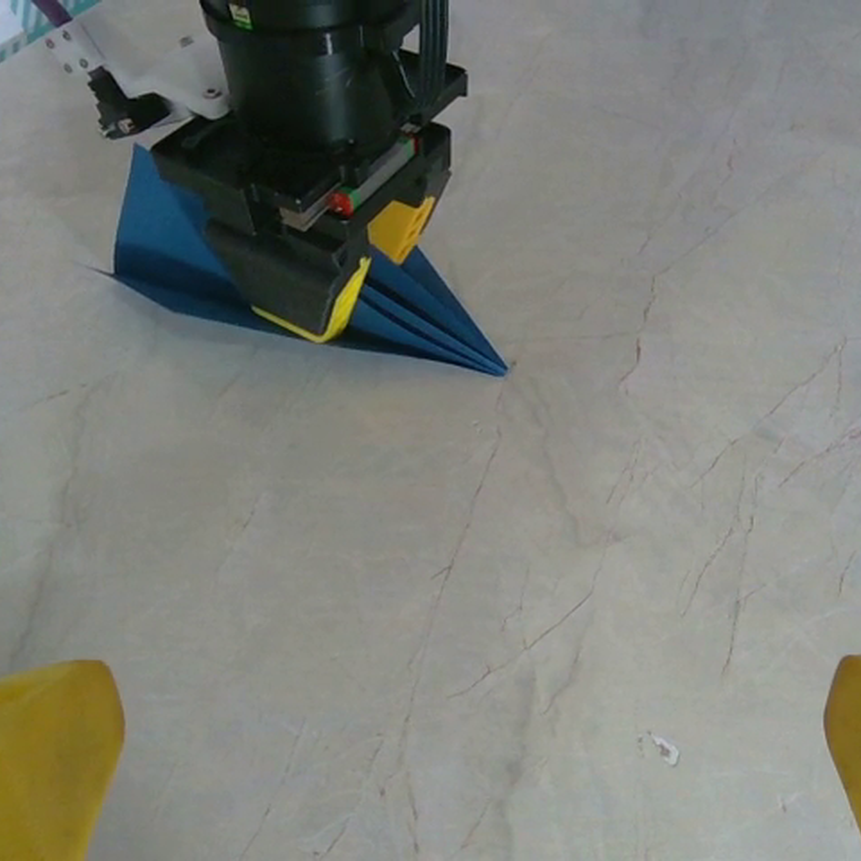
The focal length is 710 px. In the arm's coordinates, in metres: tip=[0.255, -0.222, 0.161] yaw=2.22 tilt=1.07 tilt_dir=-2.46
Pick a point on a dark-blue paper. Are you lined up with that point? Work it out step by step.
Dark-blue paper: pixel (409, 314)
Where the gripper would land if lowered vertically: (499, 826)
Gap right in the image ≈ -0.032 m
Gap up in the image ≈ 0.193 m
Image right, in the arm's axes = (cos(yaw), sin(yaw)) = (cos(2.22), sin(2.22)) = (-0.605, 0.797)
Image up, in the arm's axes = (-sin(yaw), cos(yaw)) = (-0.797, -0.605)
Move = gap right · image right + gap up · image up = -0.032 · (-0.605, 0.797) + 0.193 · (-0.797, -0.605) = (-0.134, -0.142) m
Target = tip + move = (0.255, -0.222) + (-0.134, -0.142) = (0.121, -0.364) m
Distance to move = √((-0.134)² + (-0.142)²) = 0.195 m
Lined up (within 0.02 m)? 0.195 ≥ 0.02, so no
